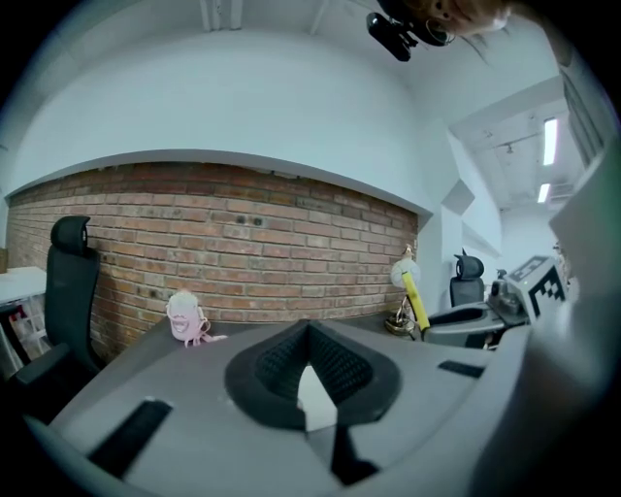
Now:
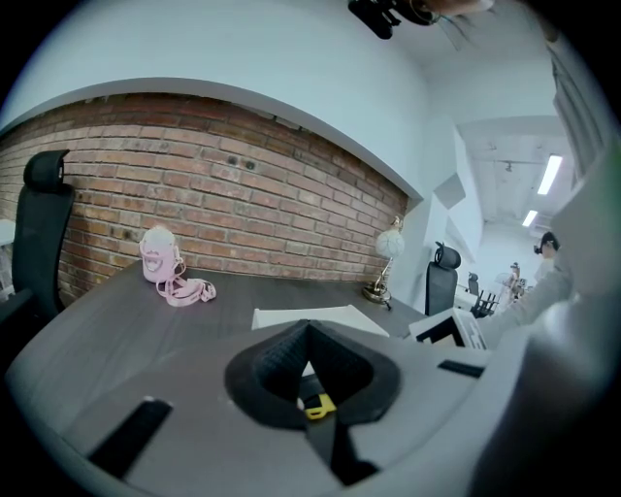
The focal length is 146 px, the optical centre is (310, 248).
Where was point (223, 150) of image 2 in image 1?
[231, 211]
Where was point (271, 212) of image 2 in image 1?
[283, 261]
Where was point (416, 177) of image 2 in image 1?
[420, 194]
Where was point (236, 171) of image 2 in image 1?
[245, 229]
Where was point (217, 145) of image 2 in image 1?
[225, 206]
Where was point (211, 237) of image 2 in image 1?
[230, 292]
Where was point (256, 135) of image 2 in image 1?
[258, 191]
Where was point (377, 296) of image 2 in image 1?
[400, 328]
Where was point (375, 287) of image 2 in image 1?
[398, 318]
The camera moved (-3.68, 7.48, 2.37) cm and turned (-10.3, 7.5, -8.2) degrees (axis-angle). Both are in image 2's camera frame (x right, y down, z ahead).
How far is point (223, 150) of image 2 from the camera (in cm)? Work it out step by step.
In image 1: (231, 211)
Lens distortion: too large to triangulate
Depth ≈ 45.1 cm
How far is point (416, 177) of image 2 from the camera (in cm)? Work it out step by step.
In image 1: (420, 194)
Lens distortion: too large to triangulate
Depth ≈ 77.5 cm
